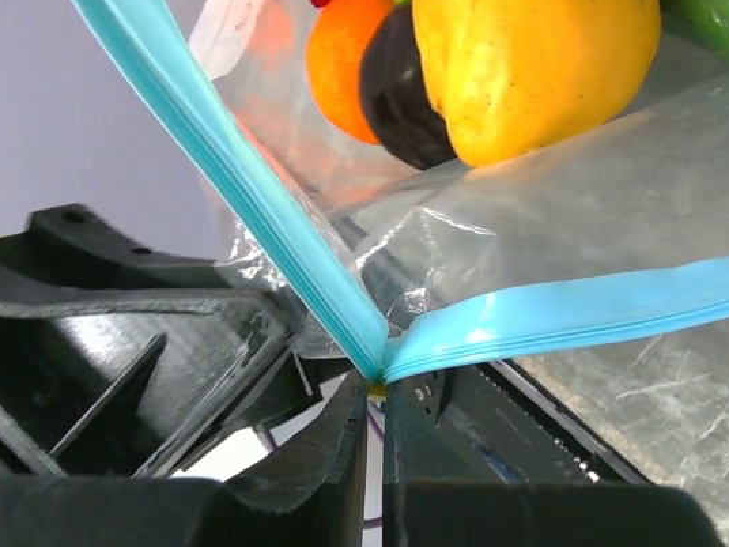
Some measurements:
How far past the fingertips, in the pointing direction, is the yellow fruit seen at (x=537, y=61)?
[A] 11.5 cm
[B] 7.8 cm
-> [B] 7.8 cm
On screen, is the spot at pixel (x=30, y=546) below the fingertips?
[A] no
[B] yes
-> [B] yes
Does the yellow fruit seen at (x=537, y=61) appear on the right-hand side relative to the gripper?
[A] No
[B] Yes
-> [B] Yes
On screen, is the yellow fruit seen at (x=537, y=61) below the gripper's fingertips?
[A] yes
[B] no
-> [B] no
